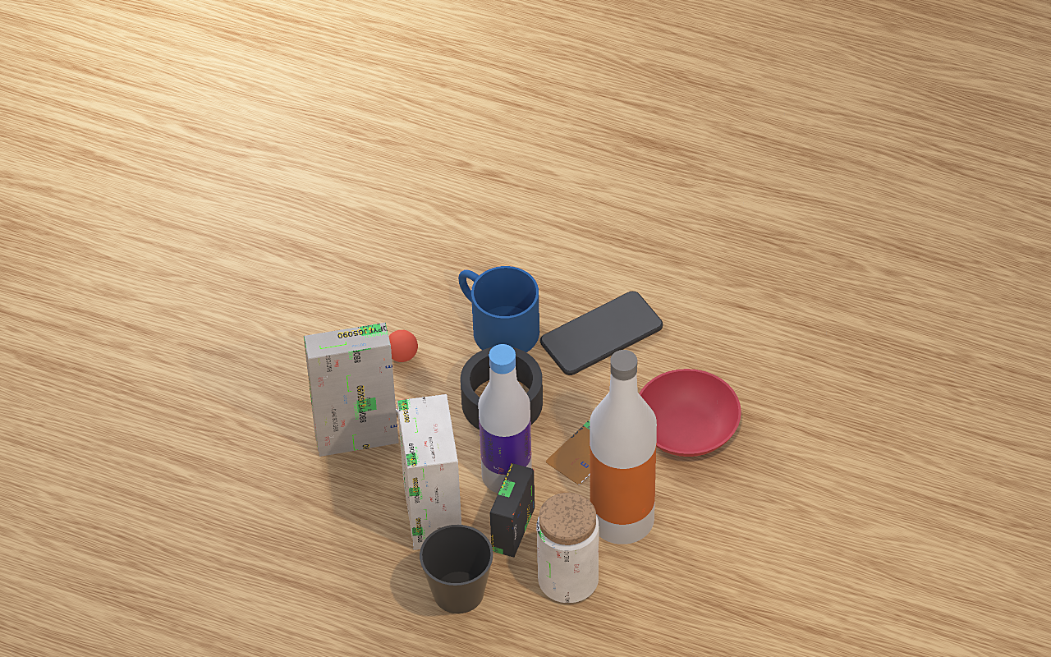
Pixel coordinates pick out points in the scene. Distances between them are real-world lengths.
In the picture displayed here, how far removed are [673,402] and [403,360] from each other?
334 millimetres

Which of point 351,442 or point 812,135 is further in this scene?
point 812,135

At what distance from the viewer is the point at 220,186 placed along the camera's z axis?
13.327 feet

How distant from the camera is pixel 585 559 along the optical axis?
3.587 m

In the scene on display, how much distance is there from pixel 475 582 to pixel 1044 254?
88.9 centimetres

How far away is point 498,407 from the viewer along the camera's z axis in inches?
142.95

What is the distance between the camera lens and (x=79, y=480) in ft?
12.382

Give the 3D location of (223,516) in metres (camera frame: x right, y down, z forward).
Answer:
(-0.357, 0.223, 3.737)

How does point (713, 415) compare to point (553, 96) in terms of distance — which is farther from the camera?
point (553, 96)

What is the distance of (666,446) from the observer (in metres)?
3.780

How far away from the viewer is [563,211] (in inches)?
158.46

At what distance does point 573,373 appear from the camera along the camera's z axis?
12.652ft

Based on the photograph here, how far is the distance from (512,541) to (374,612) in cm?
17.9

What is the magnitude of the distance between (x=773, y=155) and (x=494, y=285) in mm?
439

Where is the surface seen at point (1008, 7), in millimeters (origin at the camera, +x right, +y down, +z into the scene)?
(647, -429, 4235)

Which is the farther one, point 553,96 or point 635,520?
point 553,96

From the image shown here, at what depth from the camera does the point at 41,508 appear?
3749 millimetres
